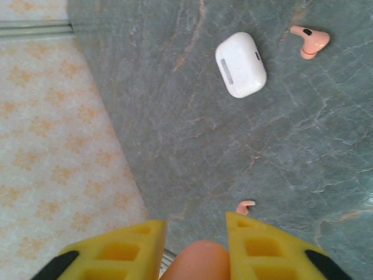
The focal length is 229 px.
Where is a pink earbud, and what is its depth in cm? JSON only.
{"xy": [312, 39], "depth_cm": 16.9}
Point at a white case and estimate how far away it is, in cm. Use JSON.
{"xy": [240, 64], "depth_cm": 21.7}
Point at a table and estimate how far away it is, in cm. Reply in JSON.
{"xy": [280, 145], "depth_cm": 23.7}
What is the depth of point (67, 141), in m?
0.648
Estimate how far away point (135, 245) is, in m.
0.070
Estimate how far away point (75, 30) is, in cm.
60.1
